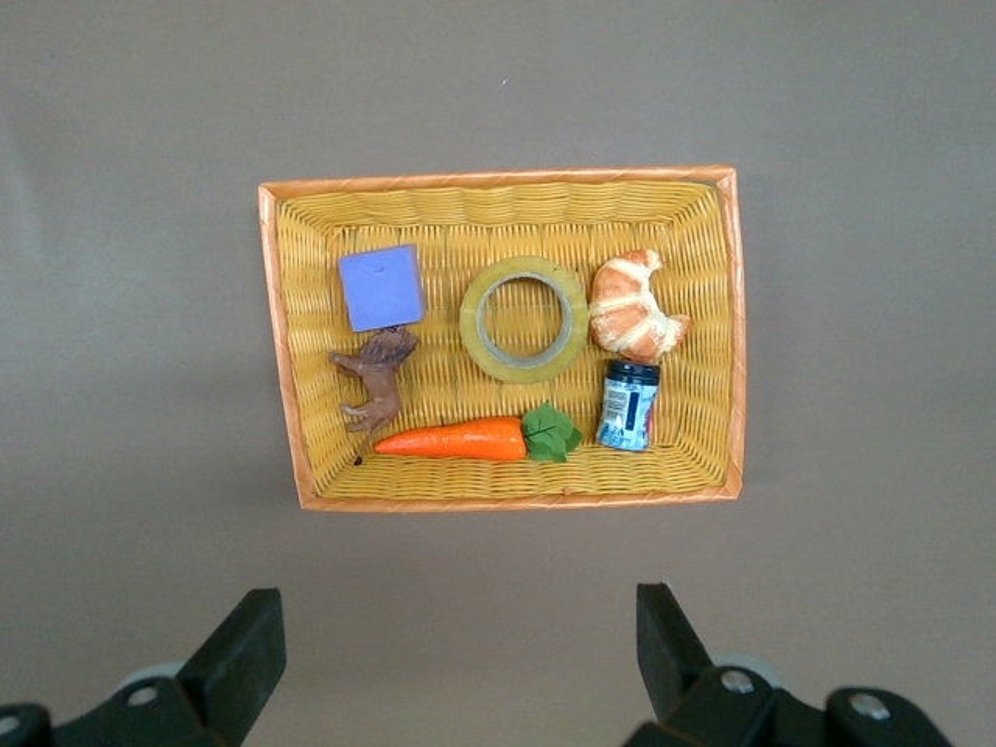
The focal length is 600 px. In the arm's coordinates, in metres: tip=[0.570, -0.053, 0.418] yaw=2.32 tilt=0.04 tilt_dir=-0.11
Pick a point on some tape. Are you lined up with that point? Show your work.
Tape: at (540, 366)
Going straight down, the gripper lands at: (498, 380)
Gap right in the picture ≈ 0.038 m
Gap up in the picture ≈ 0.013 m
Picture right, in the arm's axes = (cos(yaw), sin(yaw)) = (cos(2.32), sin(2.32)) = (-0.681, 0.732)
Picture up, in the arm's axes = (-sin(yaw), cos(yaw)) = (-0.732, -0.681)
Move = gap right × picture right + gap up × picture up = 0.038 × (-0.681, 0.732) + 0.013 × (-0.732, -0.681) = (-0.035, 0.019) m
Goal = tip + move = (0.570, -0.053) + (-0.035, 0.019) = (0.535, -0.034) m
Length of the move = √((-0.035)² + 0.019²) = 0.040 m
Lined up (within 0.02 m)? 0.040 ≥ 0.02, so no
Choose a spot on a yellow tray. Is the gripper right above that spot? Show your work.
Yellow tray: at (579, 217)
Going straight down, the gripper lands at: (498, 380)
Gap right in the picture ≈ 0.073 m
Gap up in the picture ≈ 0.145 m
Picture right, in the arm's axes = (cos(yaw), sin(yaw)) = (cos(2.32), sin(2.32)) = (-0.681, 0.732)
Picture up, in the arm's axes = (-sin(yaw), cos(yaw)) = (-0.732, -0.681)
Move = gap right × picture right + gap up × picture up = 0.073 × (-0.681, 0.732) + 0.145 × (-0.732, -0.681) = (-0.156, -0.045) m
Goal = tip + move = (0.570, -0.053) + (-0.156, -0.045) = (0.414, -0.098) m
Length of the move = √((-0.156)² + (-0.045)²) = 0.162 m
Lined up (within 0.02 m)? 0.162 ≥ 0.02, so no
